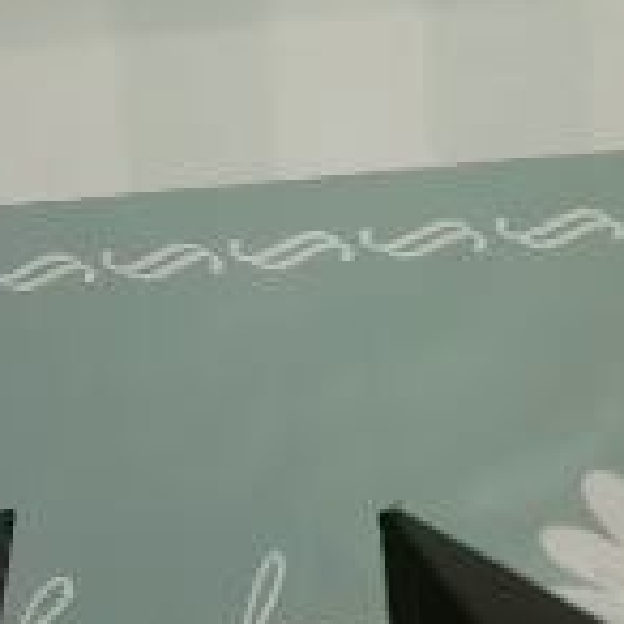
estimated depth of the spot at pixel (x=27, y=574) ... 11.8 inches.
estimated depth of the spot at pixel (x=27, y=339) ... 11.2 inches.
sensor-to-spot at pixel (x=147, y=399) distance ... 11.4 inches.
the spot at pixel (x=579, y=463) depth from viewpoint ... 11.8 inches.
camera range to the spot at pixel (x=356, y=177) ... 11.0 inches.
